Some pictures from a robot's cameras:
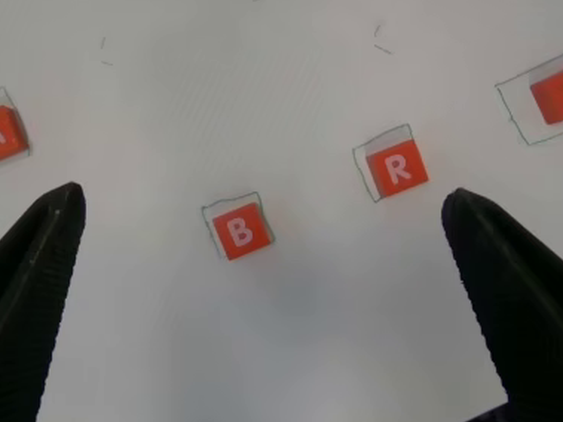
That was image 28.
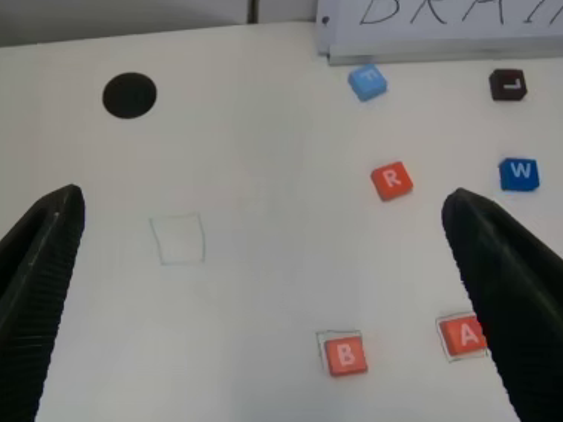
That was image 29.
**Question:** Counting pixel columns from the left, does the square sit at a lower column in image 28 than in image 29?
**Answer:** no

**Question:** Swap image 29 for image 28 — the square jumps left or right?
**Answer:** right

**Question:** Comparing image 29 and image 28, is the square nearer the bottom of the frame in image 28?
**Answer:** no

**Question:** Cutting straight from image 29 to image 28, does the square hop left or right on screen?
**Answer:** right

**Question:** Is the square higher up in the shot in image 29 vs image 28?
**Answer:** no

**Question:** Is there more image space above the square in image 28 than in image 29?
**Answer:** no

